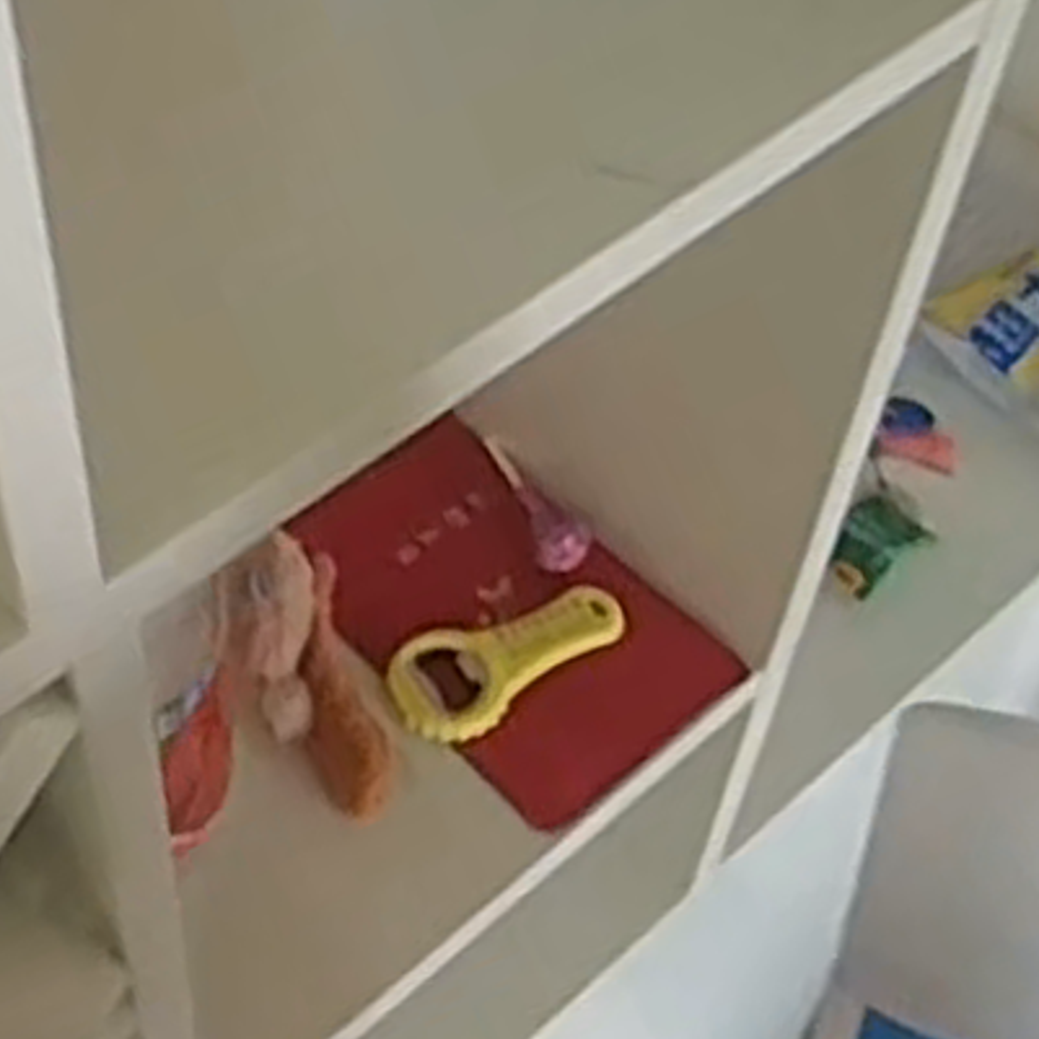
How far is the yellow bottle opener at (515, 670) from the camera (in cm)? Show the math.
Edge pixels: (393, 708), (626, 616)
Physical size ≈ 9.8 cm
Apparent size = sqrt((626 - 393)^2 + (708 - 616)^2) = 251 px
Focal length ≈ 1870 px
Depth = focal length * physical size / apparent size = 1870 * 9.8 / 251 = 73.0 cm
